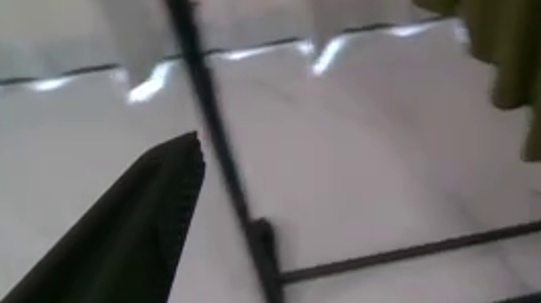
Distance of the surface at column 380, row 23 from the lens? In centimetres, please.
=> 158.6 cm.
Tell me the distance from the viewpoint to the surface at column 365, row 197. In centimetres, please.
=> 126.1 cm.
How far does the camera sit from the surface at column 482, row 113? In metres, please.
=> 1.373 m.
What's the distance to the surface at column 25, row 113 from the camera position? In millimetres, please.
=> 1573 mm.
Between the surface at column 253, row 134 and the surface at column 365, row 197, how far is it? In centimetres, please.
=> 30.1 cm.
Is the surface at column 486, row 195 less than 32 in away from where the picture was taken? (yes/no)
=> No.
